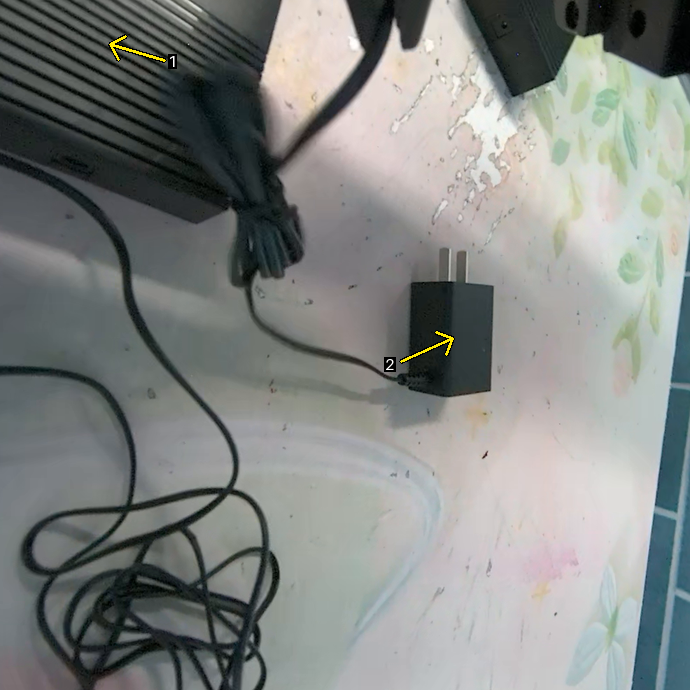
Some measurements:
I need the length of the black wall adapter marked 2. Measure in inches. 2.7
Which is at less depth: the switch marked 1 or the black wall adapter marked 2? switch
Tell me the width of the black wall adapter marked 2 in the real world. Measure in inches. 1.6
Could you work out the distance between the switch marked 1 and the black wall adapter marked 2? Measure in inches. 6.2
